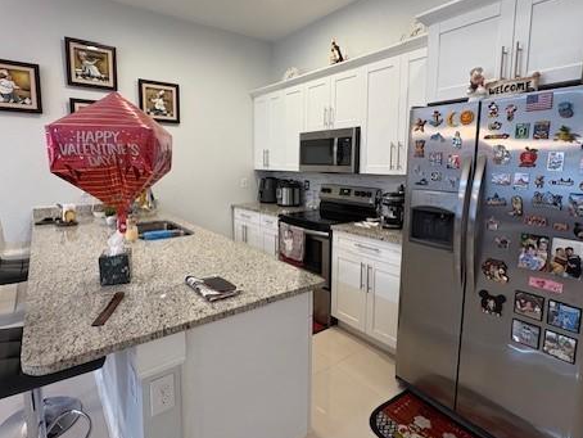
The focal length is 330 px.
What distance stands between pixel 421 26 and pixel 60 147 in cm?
252

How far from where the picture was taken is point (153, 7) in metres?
3.11

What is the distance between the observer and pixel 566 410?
4.74ft

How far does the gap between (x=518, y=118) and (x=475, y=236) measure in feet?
1.85

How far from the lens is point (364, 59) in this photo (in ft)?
8.68

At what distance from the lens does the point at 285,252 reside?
10.4 ft

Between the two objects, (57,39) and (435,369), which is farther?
(57,39)

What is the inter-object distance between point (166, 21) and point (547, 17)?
3277mm

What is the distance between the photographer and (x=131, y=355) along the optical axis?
1.10 metres

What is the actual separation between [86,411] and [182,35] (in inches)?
135

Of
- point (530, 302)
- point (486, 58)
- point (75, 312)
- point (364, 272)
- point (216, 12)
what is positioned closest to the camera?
point (75, 312)

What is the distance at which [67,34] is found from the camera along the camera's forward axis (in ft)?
9.33

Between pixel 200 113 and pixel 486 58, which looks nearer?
pixel 486 58

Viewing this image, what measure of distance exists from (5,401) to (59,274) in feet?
4.04

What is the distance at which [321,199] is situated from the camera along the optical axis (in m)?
3.47

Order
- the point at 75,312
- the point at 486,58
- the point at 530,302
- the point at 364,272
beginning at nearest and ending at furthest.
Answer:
the point at 75,312
the point at 530,302
the point at 486,58
the point at 364,272

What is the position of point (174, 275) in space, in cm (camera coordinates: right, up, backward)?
(-52, -25, -148)

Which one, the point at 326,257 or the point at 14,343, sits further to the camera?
the point at 326,257

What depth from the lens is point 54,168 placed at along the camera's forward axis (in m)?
1.03

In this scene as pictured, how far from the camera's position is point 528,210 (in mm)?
1448

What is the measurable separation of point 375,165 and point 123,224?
2010 mm

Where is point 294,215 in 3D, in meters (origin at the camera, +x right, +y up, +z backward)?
(0.03, 0.05, -3.22)

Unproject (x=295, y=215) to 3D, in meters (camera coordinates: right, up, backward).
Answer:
(0.04, 0.05, -3.23)
